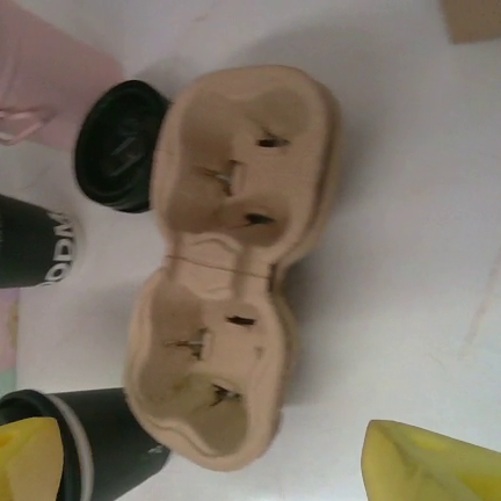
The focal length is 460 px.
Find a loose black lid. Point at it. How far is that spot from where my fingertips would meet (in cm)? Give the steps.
Where the fingertips would meet: pixel (213, 441), depth: about 9.4 cm
Loose black lid: pixel (120, 145), depth: about 34.1 cm
Ahead = object depth - fingertip depth = 34.1 - 9.4 = 24.7 cm
Right of the fingertips: about -6.6 cm
Down from the fingertips: about -13.3 cm
Distance = sqrt(ahead^2 + right^2 + down^2) = sqrt(24.7^2 + (-6.6)^2 + (-13.3)^2) = 28.8 cm
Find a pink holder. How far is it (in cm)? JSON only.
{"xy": [36, 70], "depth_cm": 31.3}
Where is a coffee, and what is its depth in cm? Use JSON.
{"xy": [87, 452], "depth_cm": 24.7}
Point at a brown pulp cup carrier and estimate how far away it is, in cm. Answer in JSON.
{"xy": [232, 267], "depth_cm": 23.7}
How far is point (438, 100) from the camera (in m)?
0.24
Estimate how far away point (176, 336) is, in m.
0.29
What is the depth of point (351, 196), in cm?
26.3
